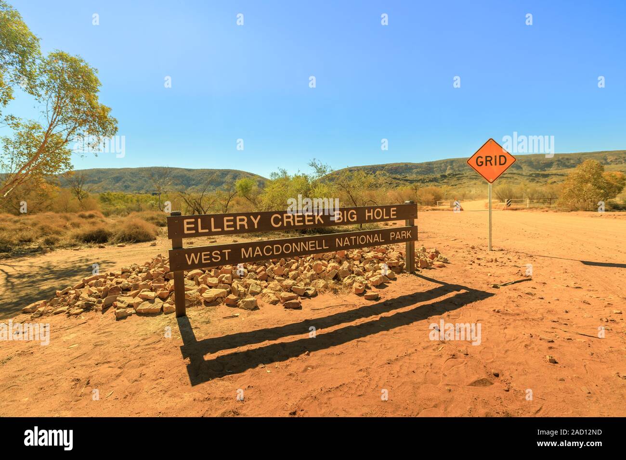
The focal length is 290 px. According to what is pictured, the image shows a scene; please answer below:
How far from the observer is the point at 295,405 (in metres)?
2.40

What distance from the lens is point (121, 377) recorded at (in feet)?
9.52

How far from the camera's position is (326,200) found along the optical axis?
13.1 m

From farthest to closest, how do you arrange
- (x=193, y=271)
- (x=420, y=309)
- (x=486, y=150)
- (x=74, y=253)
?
(x=74, y=253) > (x=486, y=150) > (x=193, y=271) > (x=420, y=309)

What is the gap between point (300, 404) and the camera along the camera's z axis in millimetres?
2408

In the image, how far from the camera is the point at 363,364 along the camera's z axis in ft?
9.98

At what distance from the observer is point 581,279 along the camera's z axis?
5578 mm

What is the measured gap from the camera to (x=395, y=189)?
103 ft

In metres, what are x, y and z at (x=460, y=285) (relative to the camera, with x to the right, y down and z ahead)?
(2.86, 1.07, 5.66)

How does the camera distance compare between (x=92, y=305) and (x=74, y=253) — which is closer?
(x=92, y=305)

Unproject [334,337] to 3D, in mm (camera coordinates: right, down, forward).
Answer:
(270, 1358, 3693)

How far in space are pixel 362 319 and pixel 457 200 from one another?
3760cm

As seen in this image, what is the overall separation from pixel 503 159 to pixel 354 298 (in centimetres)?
669

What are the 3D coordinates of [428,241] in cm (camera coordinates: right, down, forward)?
(400, 41, 1015)

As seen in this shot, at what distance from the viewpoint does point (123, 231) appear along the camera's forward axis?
12758 mm

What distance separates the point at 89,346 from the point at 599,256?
34.2 feet

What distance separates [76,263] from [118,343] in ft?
23.0

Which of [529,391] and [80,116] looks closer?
[529,391]

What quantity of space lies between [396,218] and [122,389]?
17.1 ft

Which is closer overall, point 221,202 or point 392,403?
point 392,403

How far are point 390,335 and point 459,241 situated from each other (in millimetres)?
7583

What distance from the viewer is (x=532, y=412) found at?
2254 millimetres

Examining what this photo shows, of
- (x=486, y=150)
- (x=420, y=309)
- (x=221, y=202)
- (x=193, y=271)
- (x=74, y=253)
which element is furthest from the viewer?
(x=221, y=202)
